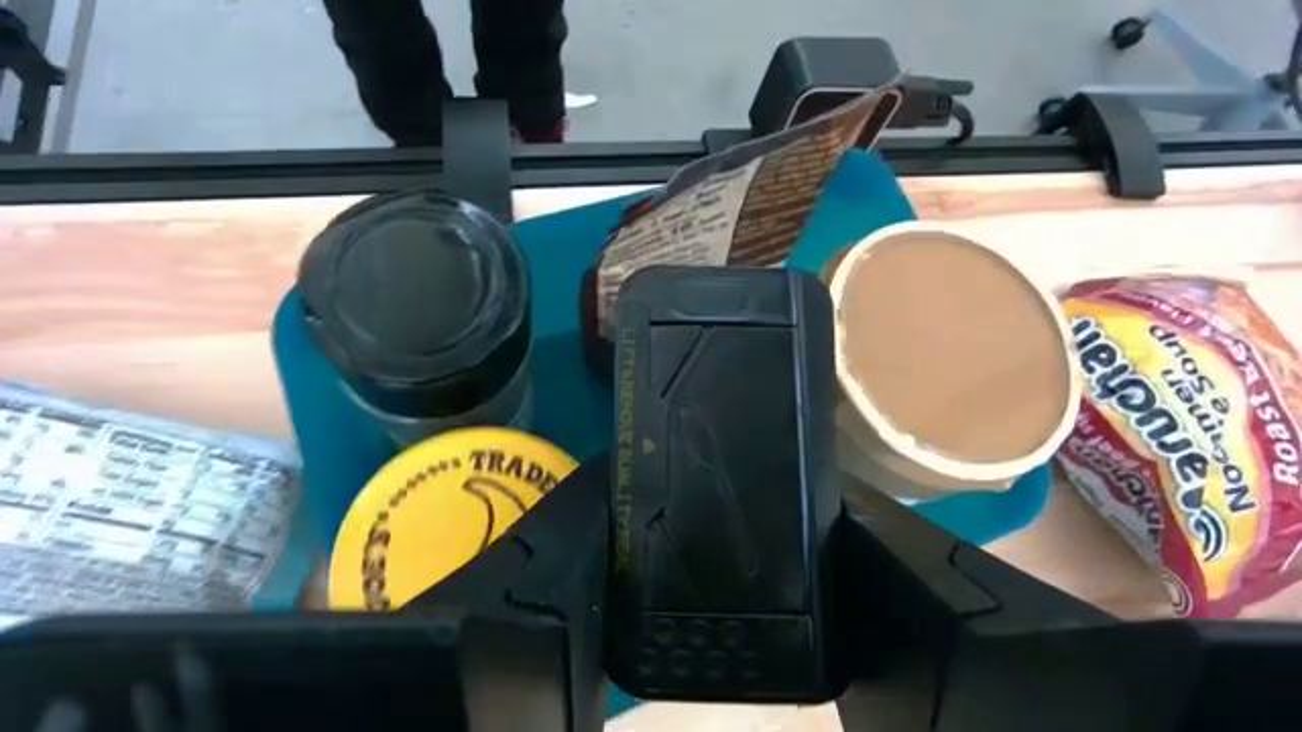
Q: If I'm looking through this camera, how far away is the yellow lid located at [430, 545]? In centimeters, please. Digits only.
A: 10.8
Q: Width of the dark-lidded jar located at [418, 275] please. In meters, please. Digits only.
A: 0.041
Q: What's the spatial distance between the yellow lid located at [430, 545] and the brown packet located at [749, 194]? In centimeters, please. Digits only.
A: 10.5
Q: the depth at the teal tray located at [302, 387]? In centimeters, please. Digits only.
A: 15.3
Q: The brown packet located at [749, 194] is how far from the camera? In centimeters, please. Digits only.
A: 15.7
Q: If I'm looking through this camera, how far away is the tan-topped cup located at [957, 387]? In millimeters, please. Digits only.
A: 133
